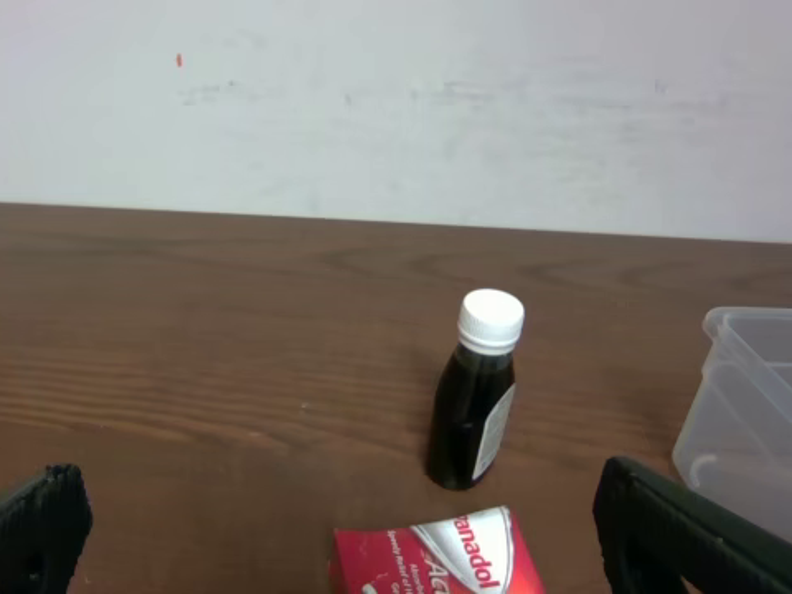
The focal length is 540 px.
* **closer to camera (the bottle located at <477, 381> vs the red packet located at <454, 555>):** The red packet
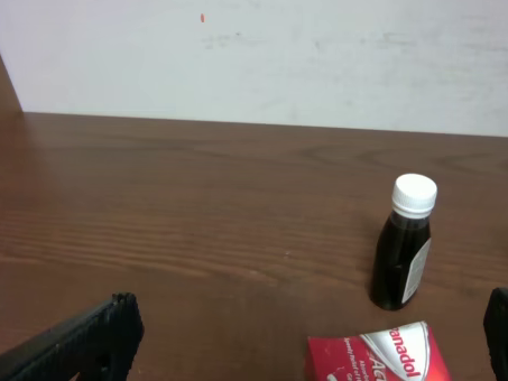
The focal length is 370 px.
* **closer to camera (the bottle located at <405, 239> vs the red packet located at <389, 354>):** The red packet
